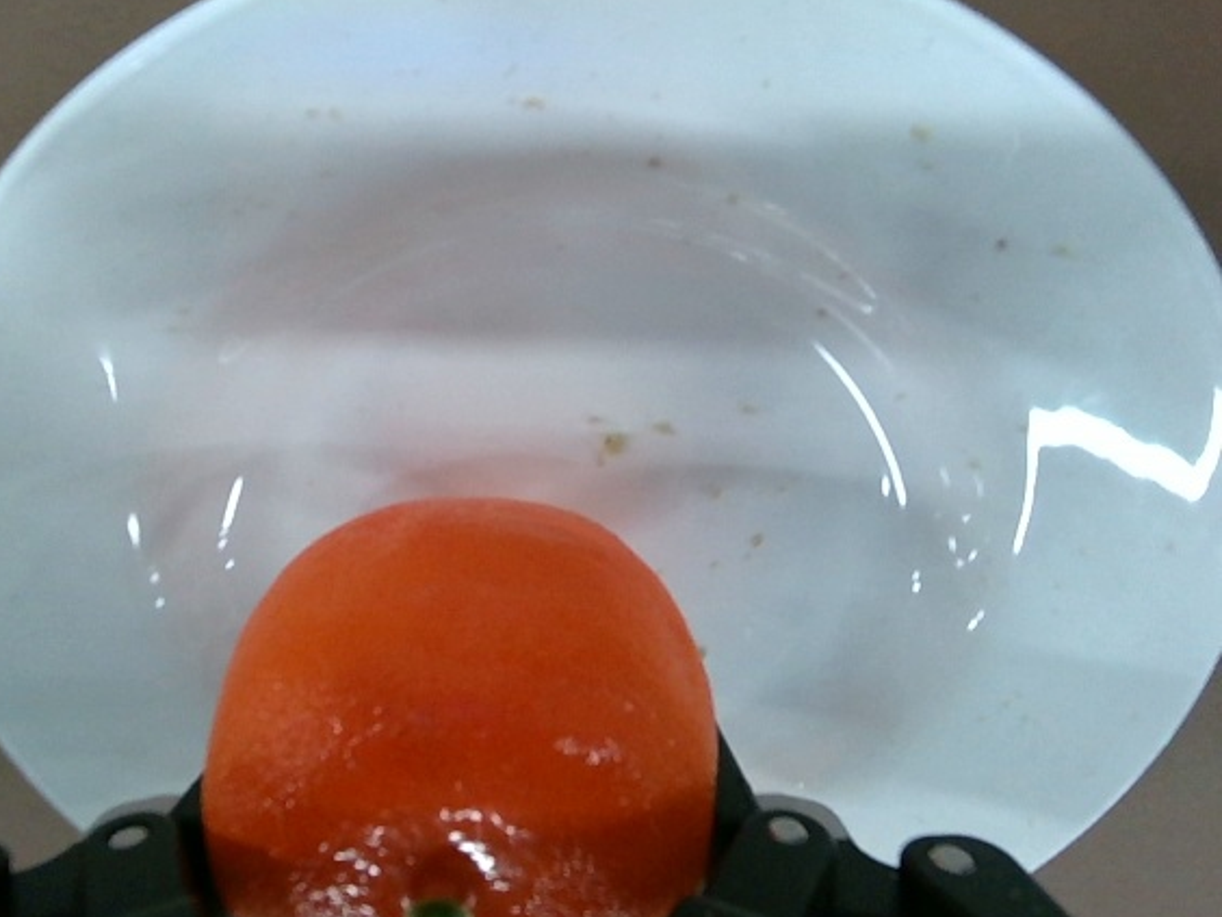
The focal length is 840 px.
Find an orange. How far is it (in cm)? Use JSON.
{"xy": [464, 735], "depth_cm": 10.4}
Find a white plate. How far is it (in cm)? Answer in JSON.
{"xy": [670, 226], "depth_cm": 13.9}
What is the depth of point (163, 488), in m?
0.156
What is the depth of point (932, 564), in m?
0.165
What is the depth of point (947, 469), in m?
0.156
